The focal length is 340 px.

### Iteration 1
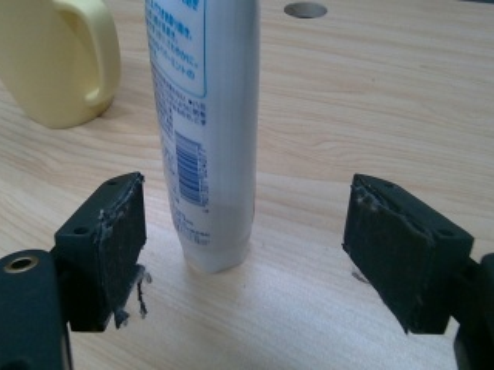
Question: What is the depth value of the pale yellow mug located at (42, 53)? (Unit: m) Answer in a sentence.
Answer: The image puts the pale yellow mug located at (42, 53) at a depth of 0.196 metres.


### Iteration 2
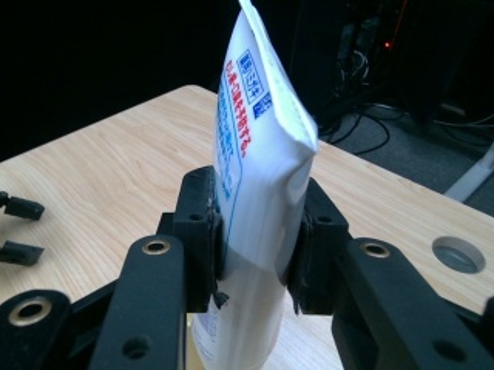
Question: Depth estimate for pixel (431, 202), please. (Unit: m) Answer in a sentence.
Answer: From the lens, pixel (431, 202) is about 0.435 metres away.

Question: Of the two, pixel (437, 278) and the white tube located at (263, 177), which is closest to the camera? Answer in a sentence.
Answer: Of pixel (437, 278) and the white tube located at (263, 177), the one in front from the camera's view is the white tube located at (263, 177).

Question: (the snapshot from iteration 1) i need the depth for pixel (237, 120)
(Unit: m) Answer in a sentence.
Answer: Pixel (237, 120) is at a depth of 0.108 metres.

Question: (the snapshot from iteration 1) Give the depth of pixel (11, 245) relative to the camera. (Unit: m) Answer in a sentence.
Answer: Pixel (11, 245) has a depth from the camera of 0.178 metres.

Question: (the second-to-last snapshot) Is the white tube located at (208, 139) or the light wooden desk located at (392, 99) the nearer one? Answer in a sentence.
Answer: Looking at the white tube located at (208, 139) and the light wooden desk located at (392, 99), the camera sits closer to the white tube.

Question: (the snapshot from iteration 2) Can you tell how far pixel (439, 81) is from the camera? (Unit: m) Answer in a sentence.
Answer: The depth of pixel (439, 81) is 1.402 metres.

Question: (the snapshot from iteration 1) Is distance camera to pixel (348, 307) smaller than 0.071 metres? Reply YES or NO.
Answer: NO.

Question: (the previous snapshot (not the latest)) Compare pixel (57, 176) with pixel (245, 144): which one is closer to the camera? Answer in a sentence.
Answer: Pixel (57, 176) and pixel (245, 144) differ in depth, and the closer of them is pixel (245, 144).

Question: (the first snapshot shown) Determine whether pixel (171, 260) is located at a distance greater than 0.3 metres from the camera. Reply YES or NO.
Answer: NO.

